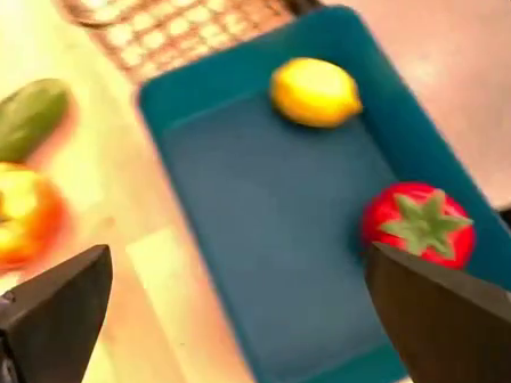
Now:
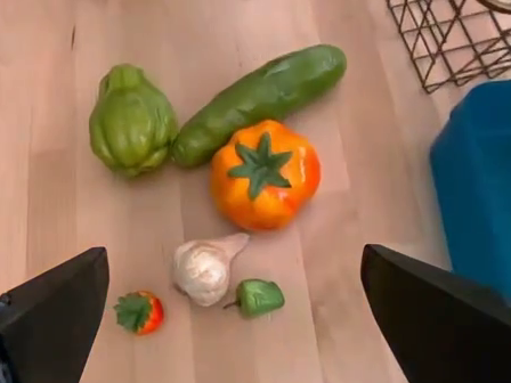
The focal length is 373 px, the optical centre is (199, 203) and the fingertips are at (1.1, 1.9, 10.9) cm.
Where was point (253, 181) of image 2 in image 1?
out of view
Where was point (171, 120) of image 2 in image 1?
out of view
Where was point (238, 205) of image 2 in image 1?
out of view
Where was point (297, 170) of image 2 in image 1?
[18, 201]
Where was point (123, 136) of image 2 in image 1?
out of view
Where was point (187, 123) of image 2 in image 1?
out of view
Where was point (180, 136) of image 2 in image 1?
out of view
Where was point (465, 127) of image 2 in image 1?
[155, 123]
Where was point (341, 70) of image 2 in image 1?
[66, 96]
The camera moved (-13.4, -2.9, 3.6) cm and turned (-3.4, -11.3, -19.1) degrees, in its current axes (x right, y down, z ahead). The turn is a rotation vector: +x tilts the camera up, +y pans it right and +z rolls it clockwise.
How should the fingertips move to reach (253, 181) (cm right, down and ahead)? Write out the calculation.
In image 1: out of view, so can't triangulate
Depth by eye ≈ 25.2 cm
Right of the camera = (x - centre x) · depth / focal length = (253 - 199) · 25.2 / 373 = 3.6 cm
Down from the camera = (y - centre y) · depth / focal length = (181 - 203) · 25.2 / 373 = -1.5 cm
From the fingertips = (right, down, depth) - fingertips = (3.6, -1.5, 25.2) - (1.1, 1.9, 10.9) = (2.5, -3.4, 14.3) cm
Would the fingertips close on that exact spot? no
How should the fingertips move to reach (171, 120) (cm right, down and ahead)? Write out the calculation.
In image 1: out of view, so can't triangulate
Depth by eye ≈ 29.9 cm
Right of the camera = (x - centre x) · depth / focal length = (171 - 199) · 29.9 / 373 = -2.2 cm
Down from the camera = (y - centre y) · depth / focal length = (120 - 203) · 29.9 / 373 = -6.7 cm
From the fingertips = (right, down, depth) - fingertips = (-2.2, -6.7, 29.9) - (1.1, 1.9, 10.9) = (-3.3, -8.6, 19.0) cm
Would the fingertips close on that exact spot? no
